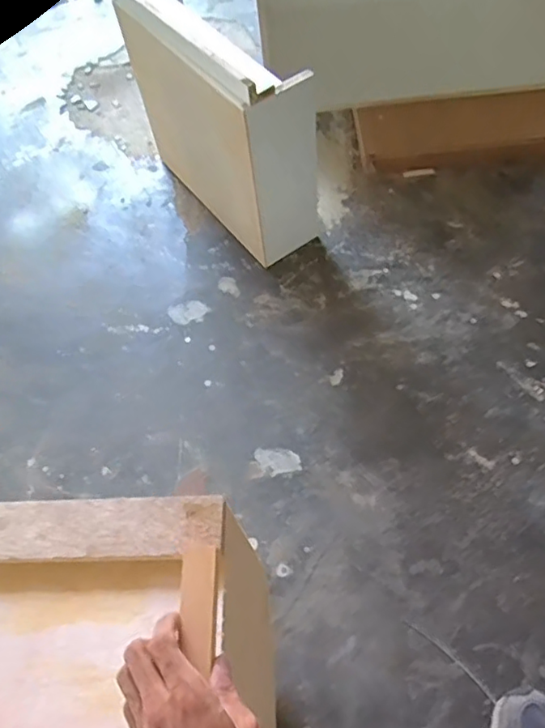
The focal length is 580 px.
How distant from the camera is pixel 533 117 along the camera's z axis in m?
1.541

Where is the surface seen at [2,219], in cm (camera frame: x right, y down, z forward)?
(-71.3, -38.2, 152.8)

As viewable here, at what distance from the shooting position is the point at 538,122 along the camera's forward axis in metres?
1.546

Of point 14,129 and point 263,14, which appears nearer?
point 263,14

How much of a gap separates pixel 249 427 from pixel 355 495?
254 mm

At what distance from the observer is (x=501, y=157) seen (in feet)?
4.976

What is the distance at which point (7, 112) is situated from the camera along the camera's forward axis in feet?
5.709

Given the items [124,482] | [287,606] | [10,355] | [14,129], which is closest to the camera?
[287,606]

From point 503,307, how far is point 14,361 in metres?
1.100

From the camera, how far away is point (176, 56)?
112.8 centimetres

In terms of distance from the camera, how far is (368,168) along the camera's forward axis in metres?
1.515

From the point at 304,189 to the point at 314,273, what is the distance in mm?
200

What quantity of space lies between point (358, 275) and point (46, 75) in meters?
1.228

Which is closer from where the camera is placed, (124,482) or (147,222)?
(124,482)

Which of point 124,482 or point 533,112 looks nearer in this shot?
point 124,482

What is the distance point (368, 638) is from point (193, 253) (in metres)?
0.929

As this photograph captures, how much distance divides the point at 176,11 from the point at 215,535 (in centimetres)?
104.2

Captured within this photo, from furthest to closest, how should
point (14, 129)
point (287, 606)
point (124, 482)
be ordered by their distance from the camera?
point (14, 129)
point (124, 482)
point (287, 606)

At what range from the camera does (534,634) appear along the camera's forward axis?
970mm

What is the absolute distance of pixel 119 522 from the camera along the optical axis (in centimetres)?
57.9

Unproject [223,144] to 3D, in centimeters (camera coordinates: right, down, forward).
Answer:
(-10.0, -45.2, 118.5)

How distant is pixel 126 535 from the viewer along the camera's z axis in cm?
57.4

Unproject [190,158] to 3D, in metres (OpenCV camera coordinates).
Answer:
(-0.197, -0.496, 1.391)
